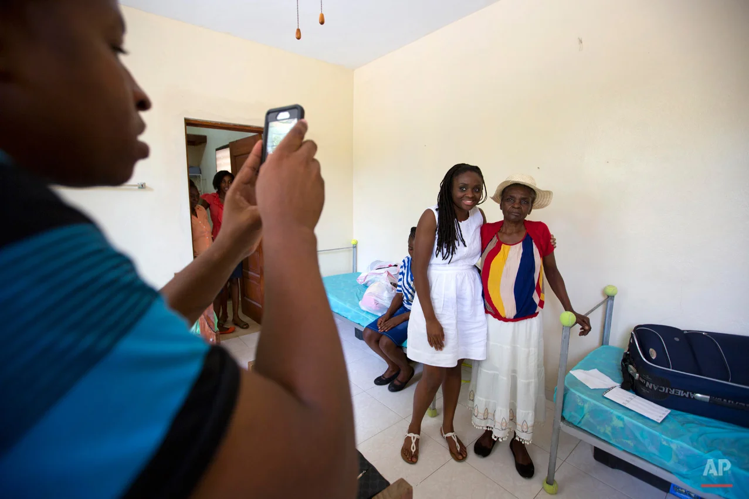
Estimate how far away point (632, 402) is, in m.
1.577
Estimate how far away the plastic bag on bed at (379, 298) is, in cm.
285.4
